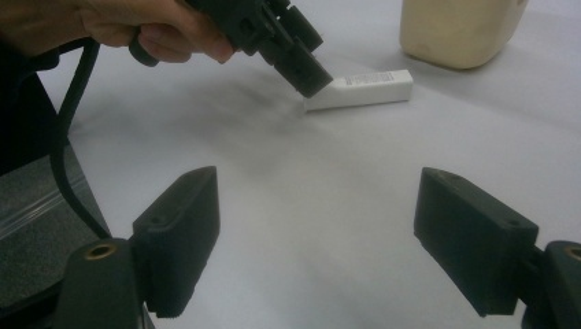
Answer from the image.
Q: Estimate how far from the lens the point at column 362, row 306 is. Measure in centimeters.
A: 14.7 cm or so.
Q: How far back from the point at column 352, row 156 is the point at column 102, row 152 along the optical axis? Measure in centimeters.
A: The point at column 102, row 152 sits 4.2 cm further back.
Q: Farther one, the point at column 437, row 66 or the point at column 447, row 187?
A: I'd go with the point at column 437, row 66.
